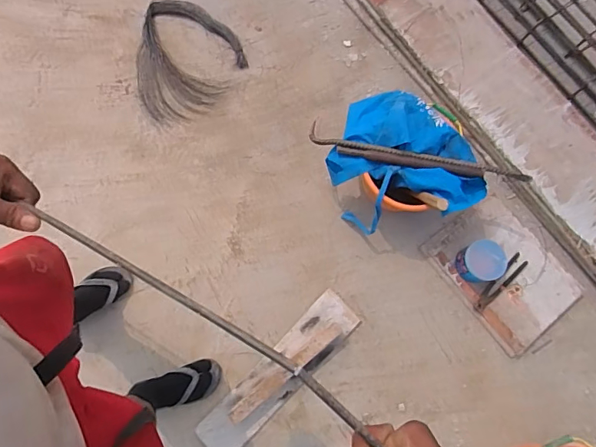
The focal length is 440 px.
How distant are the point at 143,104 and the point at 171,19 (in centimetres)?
37.5

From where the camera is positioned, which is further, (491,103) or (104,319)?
(491,103)

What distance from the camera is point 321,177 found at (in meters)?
1.504

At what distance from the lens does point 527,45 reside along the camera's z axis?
1.700 m

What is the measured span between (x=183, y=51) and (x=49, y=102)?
51.4 centimetres

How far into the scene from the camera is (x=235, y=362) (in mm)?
1360

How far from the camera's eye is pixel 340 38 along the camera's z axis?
1.684m

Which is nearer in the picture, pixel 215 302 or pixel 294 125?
pixel 215 302

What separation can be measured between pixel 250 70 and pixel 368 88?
17.47 inches

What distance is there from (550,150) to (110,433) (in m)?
1.555

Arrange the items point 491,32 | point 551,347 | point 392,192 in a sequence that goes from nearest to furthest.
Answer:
point 392,192 < point 551,347 < point 491,32

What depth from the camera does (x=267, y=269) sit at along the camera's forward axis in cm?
144.9

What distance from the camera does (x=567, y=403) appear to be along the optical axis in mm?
1423

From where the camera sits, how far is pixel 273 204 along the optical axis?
4.875 feet

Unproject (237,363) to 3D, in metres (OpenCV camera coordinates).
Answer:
(-0.187, 0.435, 1.359)

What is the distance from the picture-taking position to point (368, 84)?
1.638 meters

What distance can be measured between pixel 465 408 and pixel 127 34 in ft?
5.776

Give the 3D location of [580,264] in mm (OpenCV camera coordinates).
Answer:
(955, 139, 1482)

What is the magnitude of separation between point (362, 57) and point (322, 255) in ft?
2.571

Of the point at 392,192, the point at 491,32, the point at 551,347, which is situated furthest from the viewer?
the point at 491,32

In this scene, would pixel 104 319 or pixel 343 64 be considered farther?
pixel 343 64

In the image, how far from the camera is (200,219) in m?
1.472

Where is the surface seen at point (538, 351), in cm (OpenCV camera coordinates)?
(78.5, 41.8, 143.2)
